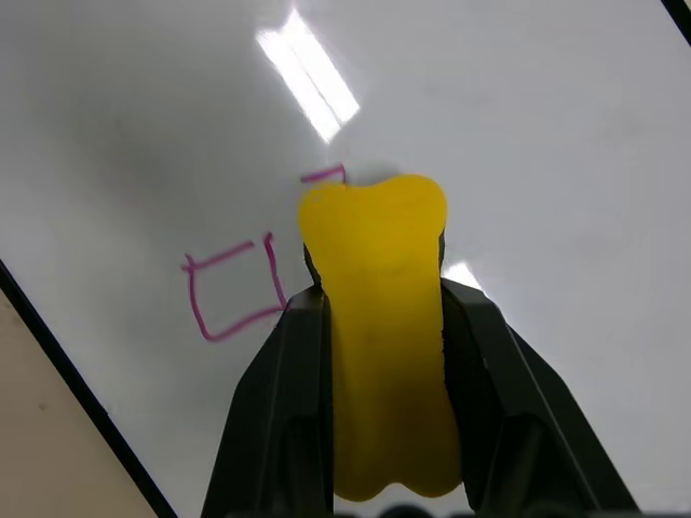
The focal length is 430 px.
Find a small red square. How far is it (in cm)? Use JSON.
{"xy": [232, 289], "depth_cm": 11.7}
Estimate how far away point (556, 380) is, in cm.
6.6
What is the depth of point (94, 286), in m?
0.12
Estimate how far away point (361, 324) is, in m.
0.08
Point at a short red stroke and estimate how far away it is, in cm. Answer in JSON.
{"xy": [322, 174], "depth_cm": 11.5}
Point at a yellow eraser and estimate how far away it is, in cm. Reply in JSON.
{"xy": [378, 325], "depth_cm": 8.3}
